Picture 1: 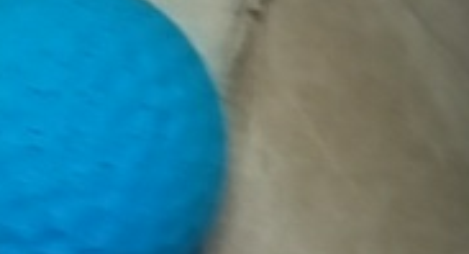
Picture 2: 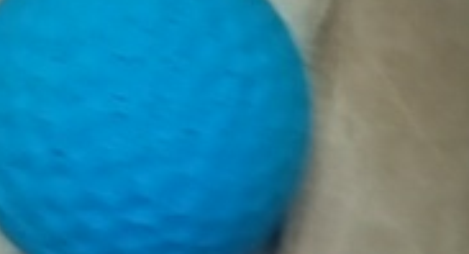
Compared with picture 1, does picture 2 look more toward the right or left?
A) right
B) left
B
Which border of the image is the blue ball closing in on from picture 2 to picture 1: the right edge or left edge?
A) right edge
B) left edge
B
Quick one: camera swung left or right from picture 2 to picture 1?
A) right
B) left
A
